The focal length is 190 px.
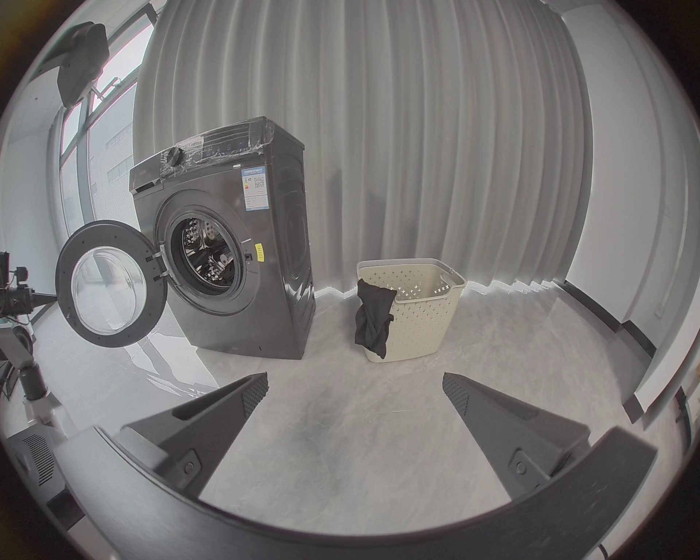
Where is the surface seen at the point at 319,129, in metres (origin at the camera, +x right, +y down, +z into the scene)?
(-0.164, -0.772, 0.810)

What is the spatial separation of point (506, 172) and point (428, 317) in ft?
3.495

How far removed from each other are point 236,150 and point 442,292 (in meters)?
0.876

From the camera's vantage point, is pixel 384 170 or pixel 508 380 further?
pixel 384 170

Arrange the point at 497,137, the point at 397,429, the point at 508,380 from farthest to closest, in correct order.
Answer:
the point at 497,137 > the point at 508,380 > the point at 397,429

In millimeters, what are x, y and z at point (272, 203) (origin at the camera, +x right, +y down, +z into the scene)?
(-206, -198, 453)

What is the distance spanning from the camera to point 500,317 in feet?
3.121

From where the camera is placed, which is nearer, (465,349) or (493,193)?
(465,349)

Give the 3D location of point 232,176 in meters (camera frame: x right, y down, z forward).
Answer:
(-0.310, -0.267, 0.404)

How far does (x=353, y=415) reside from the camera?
54.1cm

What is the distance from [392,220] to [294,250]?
58.5 centimetres

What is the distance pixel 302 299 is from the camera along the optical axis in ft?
2.497

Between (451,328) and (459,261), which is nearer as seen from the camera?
(451,328)

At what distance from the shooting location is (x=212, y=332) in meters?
0.676

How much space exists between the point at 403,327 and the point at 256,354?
613 millimetres

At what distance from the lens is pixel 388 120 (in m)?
0.741

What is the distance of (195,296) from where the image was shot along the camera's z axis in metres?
0.594

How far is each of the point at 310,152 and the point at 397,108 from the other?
48.8cm

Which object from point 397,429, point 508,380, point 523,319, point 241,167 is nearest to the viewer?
point 241,167

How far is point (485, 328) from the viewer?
87.9 cm

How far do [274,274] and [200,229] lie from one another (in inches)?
23.91

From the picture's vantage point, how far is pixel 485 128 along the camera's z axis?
2.399 ft

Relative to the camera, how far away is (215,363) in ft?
2.261
